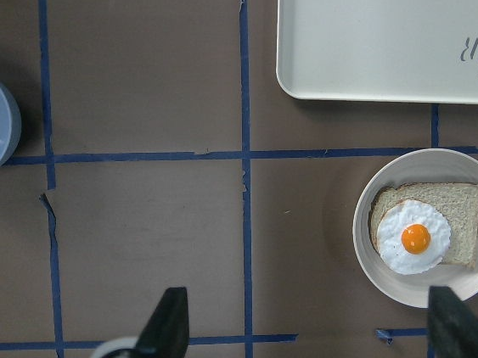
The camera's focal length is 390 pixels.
- Should the end effector go left or right so it's aligned with the bread? Reply in plain English.
- Pretty sure it's right.
- Is the bread still farther away than 10 centimeters along the line the tool tip is pointing?
- Yes.
